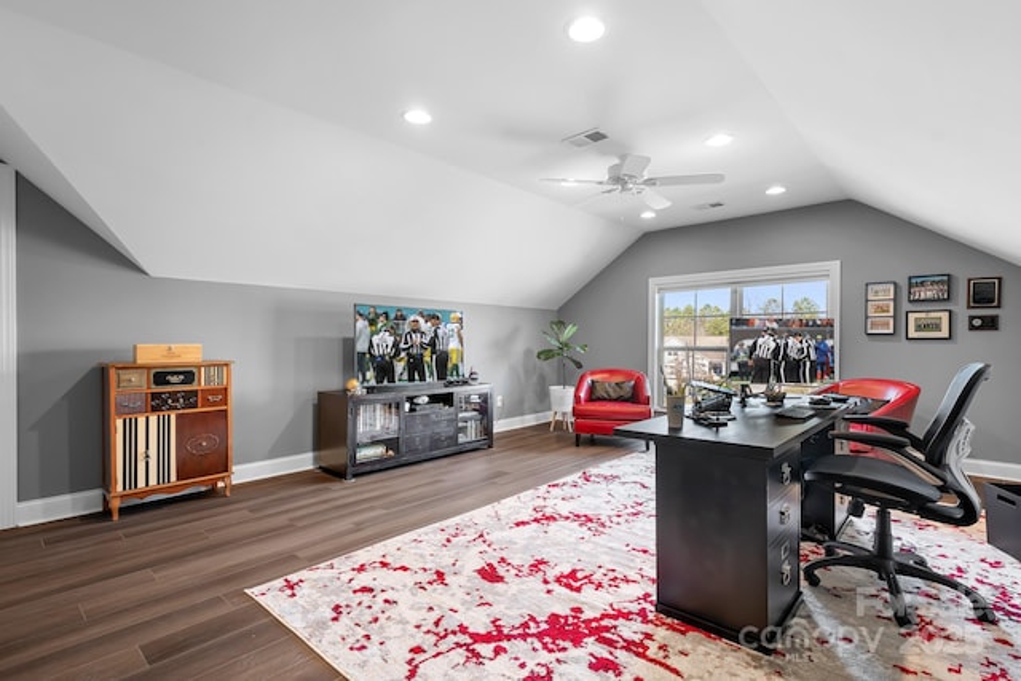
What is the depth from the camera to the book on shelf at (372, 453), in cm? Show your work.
Opposite edges: (355, 457), (393, 450)
Actual span across the line of sight ~ 36.8 cm
Span in the image = sqrt((393 - 355)**2 + (457 - 450)**2) = 39 px
Focal length ~ 480 px
Distance from the camera = focal length * actual span / span in the image = 480 * 36.8 / 39 = 452.9 cm
